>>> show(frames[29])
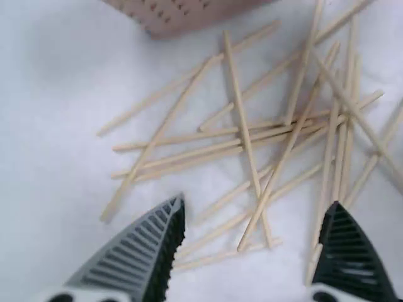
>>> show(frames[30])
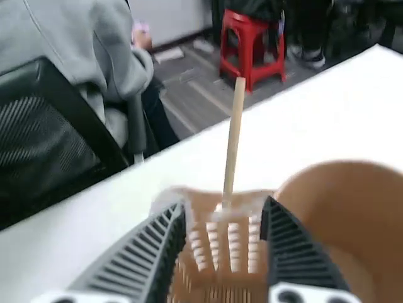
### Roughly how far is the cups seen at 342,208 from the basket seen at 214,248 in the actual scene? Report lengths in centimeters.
It comes to 11.3 cm.

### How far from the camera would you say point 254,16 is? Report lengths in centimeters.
Its depth is about 152.1 cm.

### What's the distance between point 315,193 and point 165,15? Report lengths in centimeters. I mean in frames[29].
The distance is about 18.9 cm.

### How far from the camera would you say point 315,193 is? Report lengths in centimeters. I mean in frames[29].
Somewhere near 24.9 cm.

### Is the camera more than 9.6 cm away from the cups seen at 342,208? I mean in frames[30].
yes

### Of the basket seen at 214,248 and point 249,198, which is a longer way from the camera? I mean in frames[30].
I'd go with the basket seen at 214,248.

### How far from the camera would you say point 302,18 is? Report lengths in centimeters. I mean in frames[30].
179.5 cm or so.

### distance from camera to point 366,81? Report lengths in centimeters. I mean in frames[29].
I'd estimate 23.2 cm.

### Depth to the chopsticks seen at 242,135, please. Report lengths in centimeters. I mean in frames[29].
Approximately 25.6 cm.

